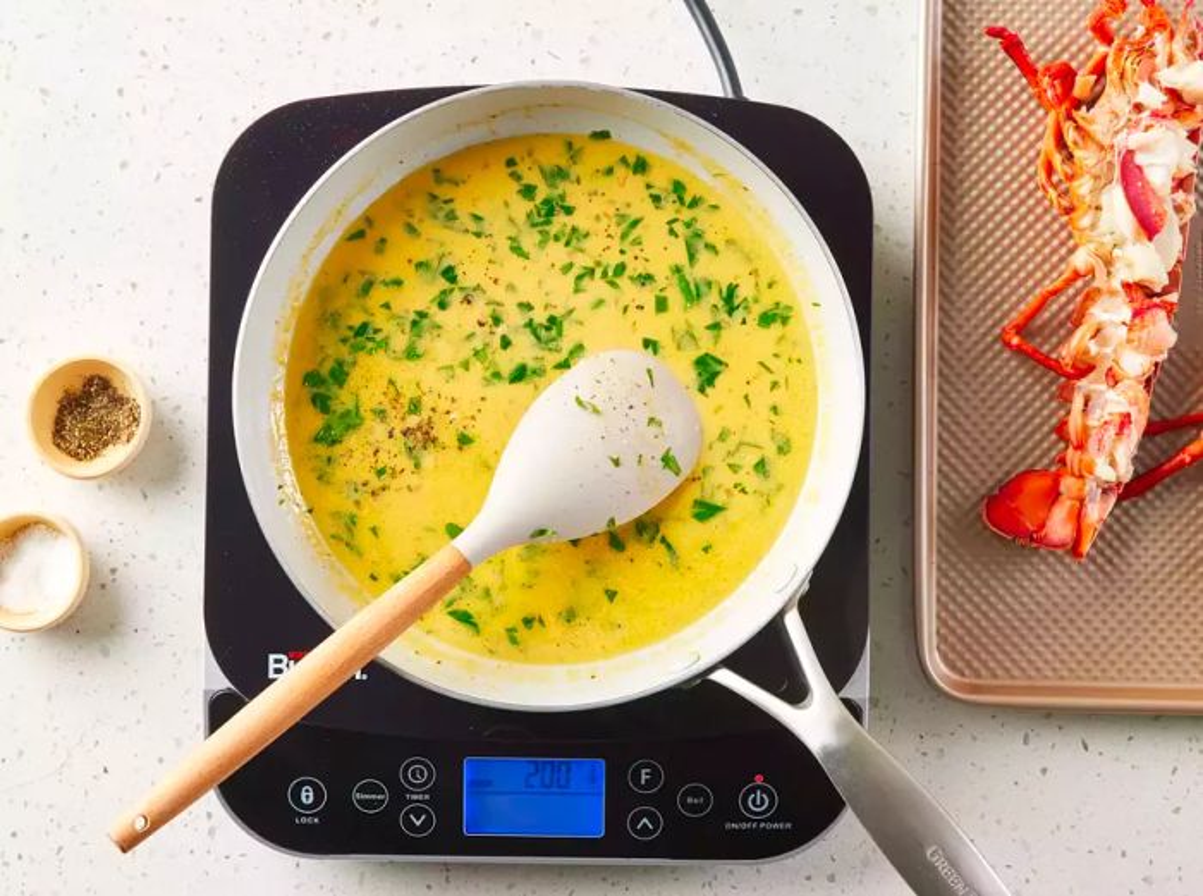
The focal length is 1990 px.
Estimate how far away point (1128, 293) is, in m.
0.955
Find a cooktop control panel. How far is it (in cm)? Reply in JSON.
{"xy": [530, 793], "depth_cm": 93.0}
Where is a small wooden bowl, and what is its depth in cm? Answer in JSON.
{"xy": [50, 408], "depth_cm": 96.7}
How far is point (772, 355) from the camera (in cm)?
90.1
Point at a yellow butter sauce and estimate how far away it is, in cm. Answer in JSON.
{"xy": [500, 339], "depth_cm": 89.9}
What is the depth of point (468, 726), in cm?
92.7
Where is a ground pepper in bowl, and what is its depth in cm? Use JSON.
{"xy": [95, 418], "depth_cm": 97.0}
